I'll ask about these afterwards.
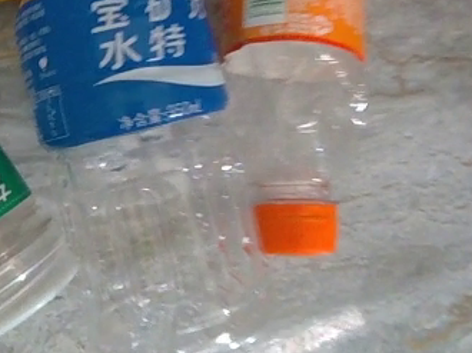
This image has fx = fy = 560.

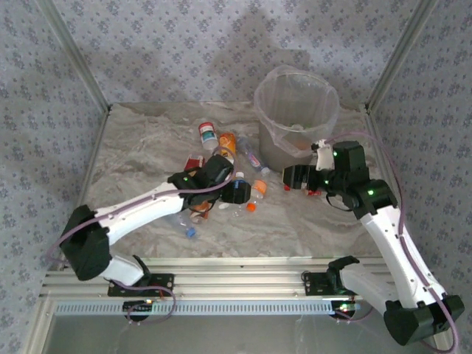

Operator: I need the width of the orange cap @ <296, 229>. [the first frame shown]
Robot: 0.018 metres
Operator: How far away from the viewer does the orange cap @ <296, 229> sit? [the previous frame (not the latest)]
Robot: 0.190 metres
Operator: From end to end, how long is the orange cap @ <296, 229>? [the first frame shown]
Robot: 0.028 metres
